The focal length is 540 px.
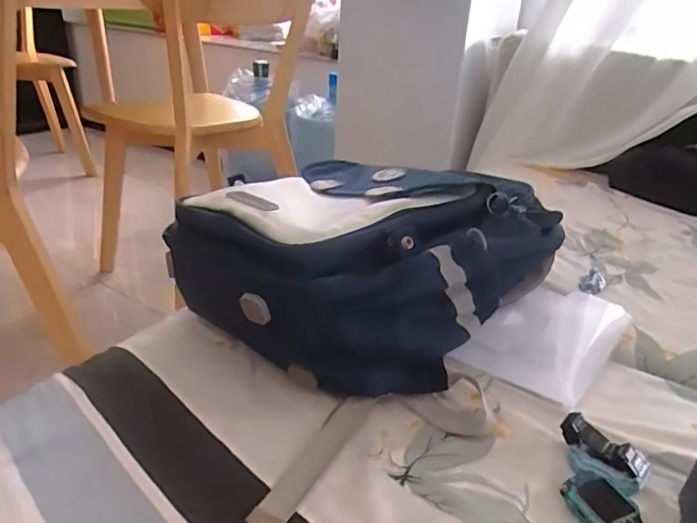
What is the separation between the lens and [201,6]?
1068mm

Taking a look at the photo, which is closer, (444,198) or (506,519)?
(506,519)

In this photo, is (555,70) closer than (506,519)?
No

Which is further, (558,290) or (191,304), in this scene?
(558,290)

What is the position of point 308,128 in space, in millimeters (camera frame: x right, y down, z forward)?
(-127, -421, 1730)

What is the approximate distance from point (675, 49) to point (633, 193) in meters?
0.37

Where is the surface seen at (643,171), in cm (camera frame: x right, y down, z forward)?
(59.2, -18.0, 107.7)

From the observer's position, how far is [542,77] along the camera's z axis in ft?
4.16

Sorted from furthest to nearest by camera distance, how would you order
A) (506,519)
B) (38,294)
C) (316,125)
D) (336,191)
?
(316,125) → (38,294) → (336,191) → (506,519)

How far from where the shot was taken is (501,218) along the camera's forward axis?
0.56m

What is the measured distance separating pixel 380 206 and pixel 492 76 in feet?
3.18

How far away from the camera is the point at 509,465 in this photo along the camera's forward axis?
43.0cm

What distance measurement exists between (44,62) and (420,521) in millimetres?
1988

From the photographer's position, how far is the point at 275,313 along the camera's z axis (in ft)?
1.60

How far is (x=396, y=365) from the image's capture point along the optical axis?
0.48 m

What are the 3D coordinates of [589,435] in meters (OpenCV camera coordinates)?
(0.196, 0.141, 0.436)

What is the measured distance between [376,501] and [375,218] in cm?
23.2

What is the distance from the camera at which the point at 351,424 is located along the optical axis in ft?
1.52

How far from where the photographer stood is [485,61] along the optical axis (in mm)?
1320

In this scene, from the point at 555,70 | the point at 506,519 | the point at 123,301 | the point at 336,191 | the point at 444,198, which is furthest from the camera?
the point at 123,301

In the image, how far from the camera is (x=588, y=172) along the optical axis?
1.12m

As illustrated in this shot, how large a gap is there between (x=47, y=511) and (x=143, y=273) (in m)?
1.26

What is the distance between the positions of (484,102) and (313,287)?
1102 millimetres
